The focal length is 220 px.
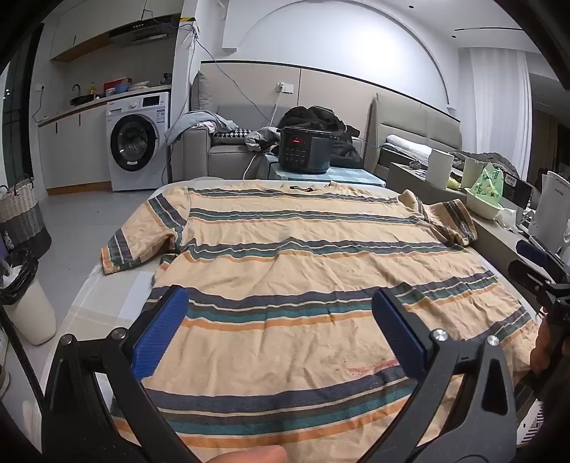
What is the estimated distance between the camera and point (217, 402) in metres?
0.115

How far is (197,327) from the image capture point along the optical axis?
173mm

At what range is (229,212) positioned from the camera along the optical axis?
41.3cm

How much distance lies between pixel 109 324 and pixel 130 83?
2629mm

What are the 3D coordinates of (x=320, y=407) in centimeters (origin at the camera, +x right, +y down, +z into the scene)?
(3.0, 14.0, 11.9)

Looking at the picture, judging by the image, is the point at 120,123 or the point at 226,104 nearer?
the point at 120,123

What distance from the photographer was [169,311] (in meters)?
0.082

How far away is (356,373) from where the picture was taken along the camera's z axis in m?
0.146

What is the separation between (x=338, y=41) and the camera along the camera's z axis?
2007 mm

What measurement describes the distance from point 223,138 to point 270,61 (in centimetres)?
128.1

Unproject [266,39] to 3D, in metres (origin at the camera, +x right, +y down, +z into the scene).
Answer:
(-0.177, -2.184, 1.902)

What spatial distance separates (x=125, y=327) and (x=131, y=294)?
4.9 cm

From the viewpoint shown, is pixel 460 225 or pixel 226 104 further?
pixel 226 104

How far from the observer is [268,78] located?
2.108 metres

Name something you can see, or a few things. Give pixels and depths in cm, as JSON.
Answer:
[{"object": "worktop", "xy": [106, 302], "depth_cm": 17.8}, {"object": "striped T-shirt", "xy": [302, 256], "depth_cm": 29.7}]

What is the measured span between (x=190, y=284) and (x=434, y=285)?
32.2cm

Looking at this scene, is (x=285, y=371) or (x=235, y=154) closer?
(x=285, y=371)

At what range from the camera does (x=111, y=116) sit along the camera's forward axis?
4.550 ft
